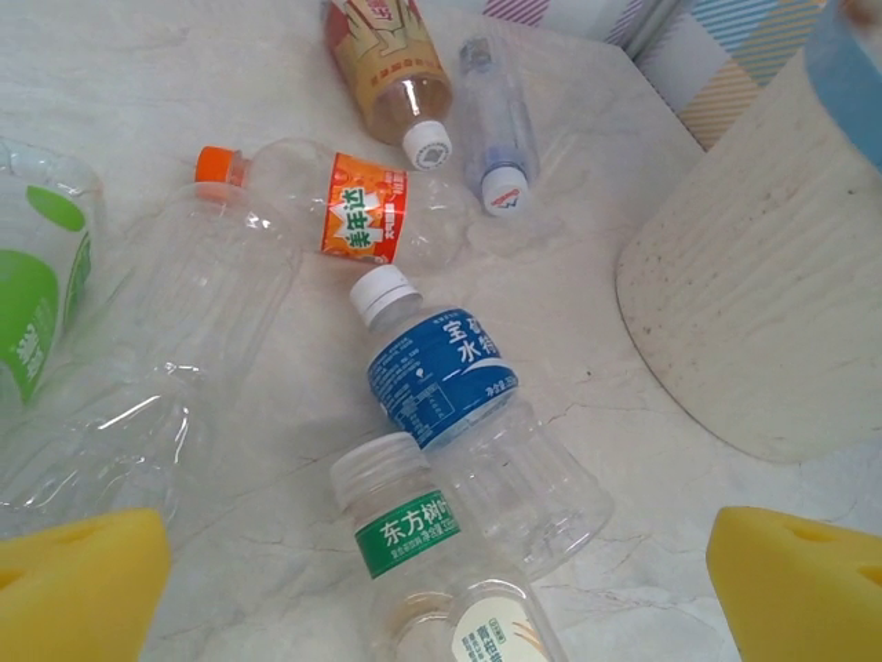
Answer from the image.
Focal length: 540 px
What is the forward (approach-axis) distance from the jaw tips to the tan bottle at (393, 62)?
33.7 cm
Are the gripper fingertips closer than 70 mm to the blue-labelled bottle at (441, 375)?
no
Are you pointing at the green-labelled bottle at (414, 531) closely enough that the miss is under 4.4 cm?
no
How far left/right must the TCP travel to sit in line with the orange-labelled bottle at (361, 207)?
left 3.8 cm
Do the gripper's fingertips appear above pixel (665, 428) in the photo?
no
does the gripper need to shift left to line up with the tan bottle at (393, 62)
yes
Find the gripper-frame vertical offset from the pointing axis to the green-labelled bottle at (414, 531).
down 8.4 cm
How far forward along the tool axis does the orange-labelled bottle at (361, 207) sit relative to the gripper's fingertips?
21.7 cm
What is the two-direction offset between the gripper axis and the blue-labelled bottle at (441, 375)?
right 0.3 cm, then down 4.8 cm
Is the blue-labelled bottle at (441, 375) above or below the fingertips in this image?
above
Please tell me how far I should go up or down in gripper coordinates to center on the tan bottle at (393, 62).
up 7.7 cm
